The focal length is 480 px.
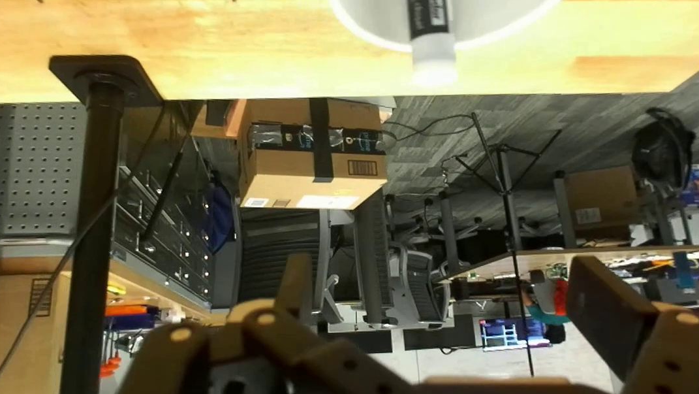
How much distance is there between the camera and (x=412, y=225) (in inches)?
180.40

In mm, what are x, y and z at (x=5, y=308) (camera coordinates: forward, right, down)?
(943, -679, 221)

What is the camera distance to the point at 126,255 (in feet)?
3.81

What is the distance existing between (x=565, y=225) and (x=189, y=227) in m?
2.76

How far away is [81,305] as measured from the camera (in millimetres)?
379

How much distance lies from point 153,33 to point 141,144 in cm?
100.0

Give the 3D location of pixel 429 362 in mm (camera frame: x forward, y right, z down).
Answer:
(4713, 788, 1638)

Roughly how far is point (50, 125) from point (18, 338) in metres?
0.83

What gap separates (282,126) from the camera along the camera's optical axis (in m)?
1.14

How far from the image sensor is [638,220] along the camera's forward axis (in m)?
3.59

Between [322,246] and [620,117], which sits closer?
[322,246]

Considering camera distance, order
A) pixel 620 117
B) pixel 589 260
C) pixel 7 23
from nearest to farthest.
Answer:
pixel 589 260
pixel 7 23
pixel 620 117

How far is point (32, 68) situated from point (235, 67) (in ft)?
0.59

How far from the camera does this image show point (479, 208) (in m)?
4.22

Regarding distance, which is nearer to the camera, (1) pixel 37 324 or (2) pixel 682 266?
(1) pixel 37 324

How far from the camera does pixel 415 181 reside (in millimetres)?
3562

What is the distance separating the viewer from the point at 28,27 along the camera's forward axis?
381 millimetres

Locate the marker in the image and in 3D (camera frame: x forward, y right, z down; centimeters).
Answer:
[427, 7], at (20.4, 3.3, -8.0)

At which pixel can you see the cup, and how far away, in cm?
(381, 0), 20.0 cm
